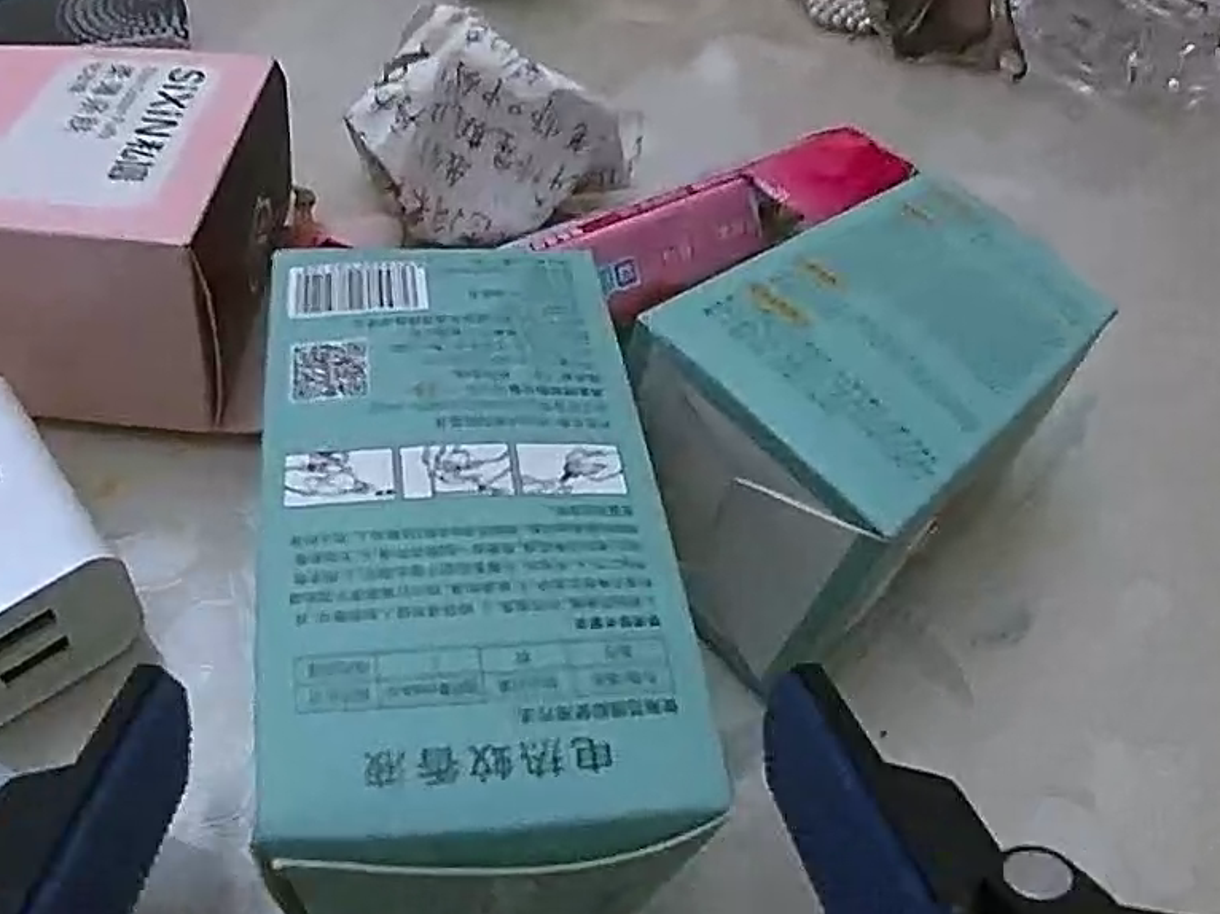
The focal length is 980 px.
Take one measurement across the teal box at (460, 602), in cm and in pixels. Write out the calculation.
Real size: about 4.7 cm
Edge pixels: (257, 602), (687, 602)
Size in pixels = 687 - 257 = 430 px
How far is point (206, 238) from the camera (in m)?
0.151
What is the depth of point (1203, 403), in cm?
21.2
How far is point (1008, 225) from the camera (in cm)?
16.5
